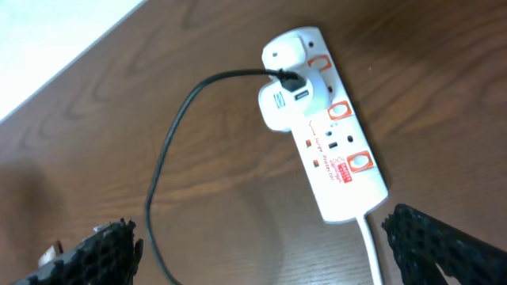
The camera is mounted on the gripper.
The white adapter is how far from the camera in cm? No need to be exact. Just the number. 25
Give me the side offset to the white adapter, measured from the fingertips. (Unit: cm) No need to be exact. right: 5
